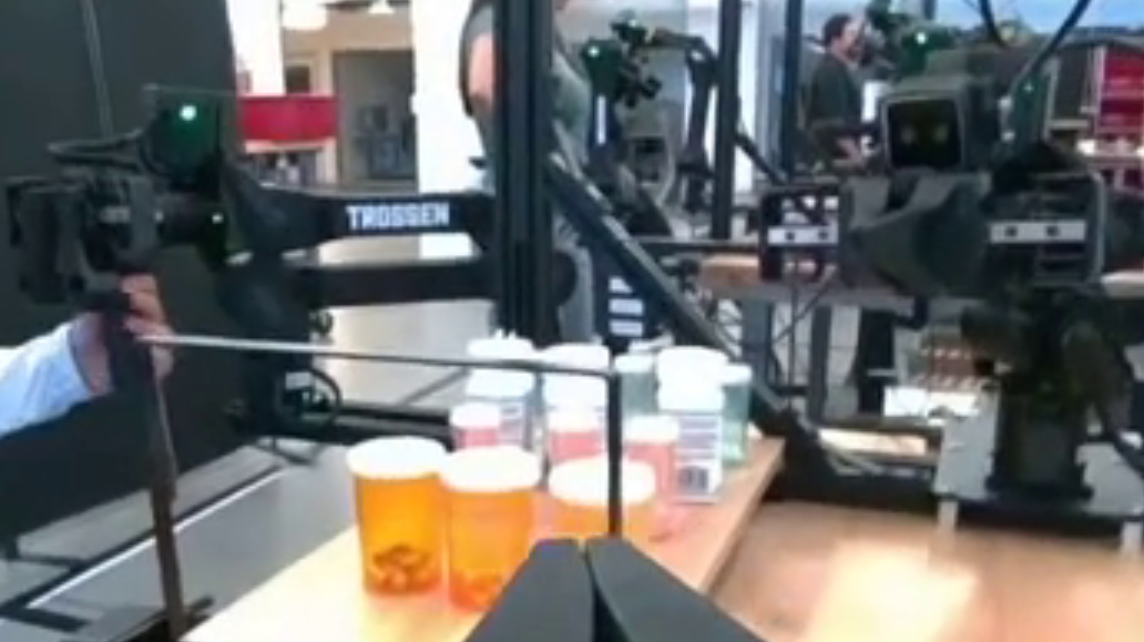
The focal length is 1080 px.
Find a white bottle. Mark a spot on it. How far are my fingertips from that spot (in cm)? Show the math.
Where the fingertips would meet: at (607, 589), depth ≈ 10.9 cm
White bottle: at (690, 394), depth ≈ 62.0 cm
Ahead = object depth − fingertip depth = 62.0 − 10.9 = 51.1 cm
Right of the fingertips ≈ 9.7 cm
Down from the fingertips ≈ -2.5 cm
Distance = √(ahead² + right² + down²) = √(51.1² + 9.7² + (-2.5)²) = 52.1 cm
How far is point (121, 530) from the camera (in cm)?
322.0
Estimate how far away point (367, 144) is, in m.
4.615
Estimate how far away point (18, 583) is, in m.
2.868
